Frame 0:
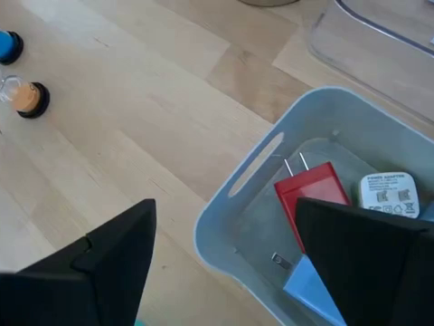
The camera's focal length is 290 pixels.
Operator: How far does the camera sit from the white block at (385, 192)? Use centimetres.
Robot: It's roughly 19.8 cm from the lens.
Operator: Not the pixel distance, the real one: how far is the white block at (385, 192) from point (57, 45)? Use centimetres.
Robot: It comes to 39.0 cm.
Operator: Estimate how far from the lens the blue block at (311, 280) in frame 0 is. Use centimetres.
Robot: Looks like 19.3 cm.
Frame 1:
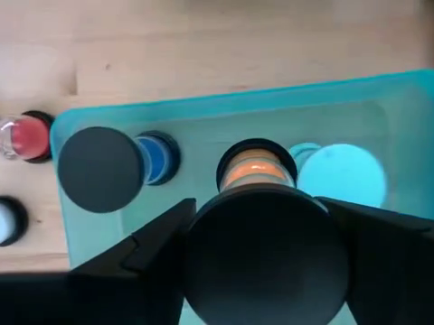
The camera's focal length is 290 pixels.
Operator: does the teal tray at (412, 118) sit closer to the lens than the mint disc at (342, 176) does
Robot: no
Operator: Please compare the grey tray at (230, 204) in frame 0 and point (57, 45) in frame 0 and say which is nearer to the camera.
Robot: The grey tray at (230, 204) in frame 0 is in front.
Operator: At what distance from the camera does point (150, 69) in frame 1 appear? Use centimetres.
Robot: It's roughly 25.2 cm from the lens.
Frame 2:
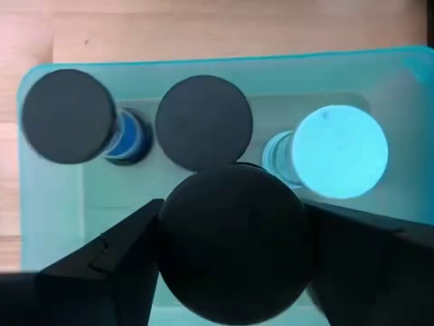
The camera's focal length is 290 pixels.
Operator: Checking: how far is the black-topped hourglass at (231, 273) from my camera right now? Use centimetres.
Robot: It's about 7.8 cm away.
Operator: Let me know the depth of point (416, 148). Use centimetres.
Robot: Approximately 24.0 cm.
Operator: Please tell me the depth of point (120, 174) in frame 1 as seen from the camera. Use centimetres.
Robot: The camera is 15.6 cm from point (120, 174) in frame 1.
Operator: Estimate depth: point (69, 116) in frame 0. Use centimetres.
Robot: Its depth is about 33.0 cm.
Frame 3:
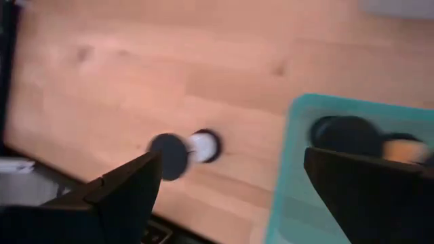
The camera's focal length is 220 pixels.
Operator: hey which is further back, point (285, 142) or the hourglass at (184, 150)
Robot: Probably point (285, 142).
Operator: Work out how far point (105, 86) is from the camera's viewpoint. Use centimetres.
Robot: Approximately 37.0 cm.
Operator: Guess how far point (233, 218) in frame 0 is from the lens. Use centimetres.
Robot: I'd estimate 24.6 cm.
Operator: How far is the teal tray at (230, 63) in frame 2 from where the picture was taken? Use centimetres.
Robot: The teal tray at (230, 63) in frame 2 sits about 23.9 cm away.
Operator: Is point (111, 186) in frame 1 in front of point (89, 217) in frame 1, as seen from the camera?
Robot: yes
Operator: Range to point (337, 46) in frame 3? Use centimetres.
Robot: 24.6 cm.
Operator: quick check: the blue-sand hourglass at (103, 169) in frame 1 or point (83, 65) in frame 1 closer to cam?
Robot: It's the blue-sand hourglass at (103, 169) in frame 1.
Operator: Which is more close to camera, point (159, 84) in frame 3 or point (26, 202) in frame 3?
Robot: Point (159, 84) in frame 3 sits closer.
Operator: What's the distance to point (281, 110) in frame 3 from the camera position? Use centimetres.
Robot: I'd estimate 26.9 cm.
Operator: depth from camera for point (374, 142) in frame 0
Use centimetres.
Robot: Around 20.7 cm.
